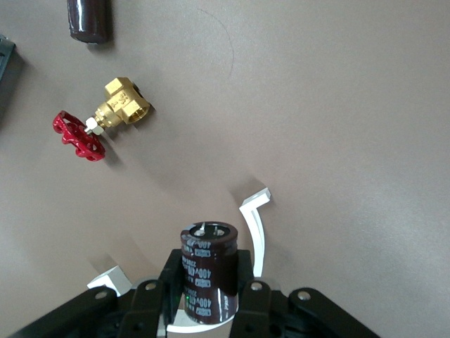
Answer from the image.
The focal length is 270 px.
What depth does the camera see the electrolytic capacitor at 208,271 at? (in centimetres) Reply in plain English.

From where the picture was taken, the electrolytic capacitor at 208,271 is about 13.2 centimetres away.

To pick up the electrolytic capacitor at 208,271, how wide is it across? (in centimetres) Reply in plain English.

Width-wise, the electrolytic capacitor at 208,271 comes in at 2.7 centimetres.

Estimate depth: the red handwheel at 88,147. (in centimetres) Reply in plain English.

In this image, the depth of the red handwheel at 88,147 is roughly 23.2 centimetres.

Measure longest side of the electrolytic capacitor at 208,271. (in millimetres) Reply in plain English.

Tip to tip, the electrolytic capacitor at 208,271 measures about 51 millimetres.

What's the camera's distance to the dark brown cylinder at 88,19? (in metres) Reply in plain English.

Measured from the camera, the dark brown cylinder at 88,19 is 0.228 metres away.

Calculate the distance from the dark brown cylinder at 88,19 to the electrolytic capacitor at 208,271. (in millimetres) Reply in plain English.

In the real scene, the dark brown cylinder at 88,19 and the electrolytic capacitor at 208,271 are separated by 229 millimetres, point to point.

